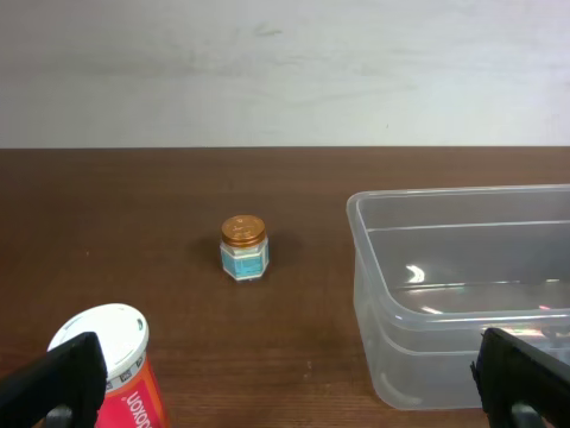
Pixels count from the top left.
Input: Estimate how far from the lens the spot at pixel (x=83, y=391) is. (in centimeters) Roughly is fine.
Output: Approximately 9 centimeters.
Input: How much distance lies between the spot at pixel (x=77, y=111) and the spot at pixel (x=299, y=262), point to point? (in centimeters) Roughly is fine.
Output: Approximately 45 centimeters.
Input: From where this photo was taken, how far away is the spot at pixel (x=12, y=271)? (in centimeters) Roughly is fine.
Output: Approximately 38 centimeters.
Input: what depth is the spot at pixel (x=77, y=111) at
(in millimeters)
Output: Approximately 598 millimeters.
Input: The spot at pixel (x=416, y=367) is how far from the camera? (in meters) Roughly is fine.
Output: Approximately 0.23 meters.
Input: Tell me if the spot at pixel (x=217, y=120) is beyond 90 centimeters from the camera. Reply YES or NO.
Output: NO.
